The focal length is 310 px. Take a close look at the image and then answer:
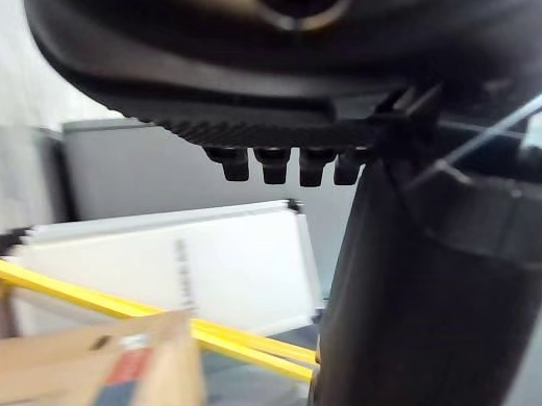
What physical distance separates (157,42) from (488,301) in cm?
6.4

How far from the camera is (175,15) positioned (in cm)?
4.6

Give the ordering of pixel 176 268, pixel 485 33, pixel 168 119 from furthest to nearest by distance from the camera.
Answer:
pixel 176 268, pixel 168 119, pixel 485 33

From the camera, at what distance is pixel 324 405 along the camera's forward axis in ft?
0.215

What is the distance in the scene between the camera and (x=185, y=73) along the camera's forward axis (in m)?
0.052

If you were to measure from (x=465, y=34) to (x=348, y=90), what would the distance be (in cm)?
1.7

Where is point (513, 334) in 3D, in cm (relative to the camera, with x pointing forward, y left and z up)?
(4.5, -3.8, -2.1)

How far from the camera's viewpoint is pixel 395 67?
4.7cm

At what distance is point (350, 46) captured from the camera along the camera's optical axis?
0.047 metres

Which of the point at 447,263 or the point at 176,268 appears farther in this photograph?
the point at 176,268

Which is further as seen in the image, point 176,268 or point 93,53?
point 176,268

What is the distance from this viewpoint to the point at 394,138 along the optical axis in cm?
5.6

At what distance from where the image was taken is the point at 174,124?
2.66 inches

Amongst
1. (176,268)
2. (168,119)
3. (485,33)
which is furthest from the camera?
(176,268)

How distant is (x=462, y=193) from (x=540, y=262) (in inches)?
0.57

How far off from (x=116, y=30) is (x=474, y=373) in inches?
3.06

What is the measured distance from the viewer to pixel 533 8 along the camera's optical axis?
0.135ft

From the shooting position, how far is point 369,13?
46mm

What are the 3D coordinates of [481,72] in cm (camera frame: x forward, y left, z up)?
(4.6, -3.1, 1.9)

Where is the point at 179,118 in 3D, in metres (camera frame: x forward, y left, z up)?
(0.064, 0.018, 0.017)

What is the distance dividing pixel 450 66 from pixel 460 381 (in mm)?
51
